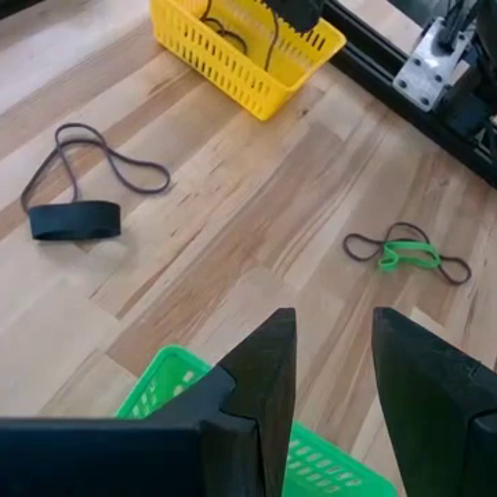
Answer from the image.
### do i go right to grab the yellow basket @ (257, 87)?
no

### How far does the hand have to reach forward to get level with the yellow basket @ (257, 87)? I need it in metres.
0.304 m

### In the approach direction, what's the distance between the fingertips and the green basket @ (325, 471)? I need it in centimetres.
10.3 cm

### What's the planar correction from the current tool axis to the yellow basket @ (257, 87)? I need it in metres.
left: 0.046 m / up: 0.057 m

